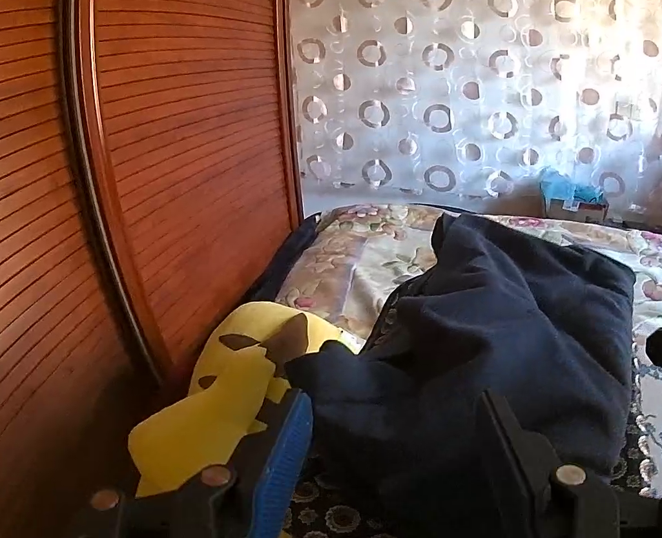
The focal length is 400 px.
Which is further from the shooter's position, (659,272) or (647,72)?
(647,72)

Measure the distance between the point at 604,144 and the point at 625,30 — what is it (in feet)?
2.100

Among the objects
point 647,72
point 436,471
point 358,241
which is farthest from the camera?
point 647,72

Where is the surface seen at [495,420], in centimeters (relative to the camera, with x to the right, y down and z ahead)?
(4.1, 3.8, 8.9)

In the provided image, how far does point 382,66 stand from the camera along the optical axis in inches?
68.86

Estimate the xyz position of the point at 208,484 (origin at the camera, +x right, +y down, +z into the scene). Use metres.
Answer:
(-0.027, 0.043, 0.071)

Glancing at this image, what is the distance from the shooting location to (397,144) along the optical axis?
1.908 metres

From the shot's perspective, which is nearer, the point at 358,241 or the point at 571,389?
the point at 571,389

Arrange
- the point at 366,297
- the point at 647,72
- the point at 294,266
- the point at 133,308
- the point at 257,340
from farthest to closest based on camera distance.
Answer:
the point at 647,72, the point at 294,266, the point at 366,297, the point at 133,308, the point at 257,340

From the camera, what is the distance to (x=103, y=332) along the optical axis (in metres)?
0.522

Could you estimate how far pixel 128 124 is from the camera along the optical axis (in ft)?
1.725

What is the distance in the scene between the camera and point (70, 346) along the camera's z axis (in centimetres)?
45.7

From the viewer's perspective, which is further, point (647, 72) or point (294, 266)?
point (647, 72)

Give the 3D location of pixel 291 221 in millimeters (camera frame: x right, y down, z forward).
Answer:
(-120, -141, 1187)

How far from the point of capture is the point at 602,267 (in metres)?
0.255

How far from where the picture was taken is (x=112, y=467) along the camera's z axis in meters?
0.501

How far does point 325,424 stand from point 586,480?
98 millimetres

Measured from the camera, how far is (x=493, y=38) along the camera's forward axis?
153.1 cm

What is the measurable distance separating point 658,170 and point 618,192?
276 millimetres

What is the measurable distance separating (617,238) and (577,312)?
1.170m

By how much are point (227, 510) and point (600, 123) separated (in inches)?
83.69

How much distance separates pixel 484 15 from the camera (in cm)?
149.0

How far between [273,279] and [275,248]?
6.14 inches
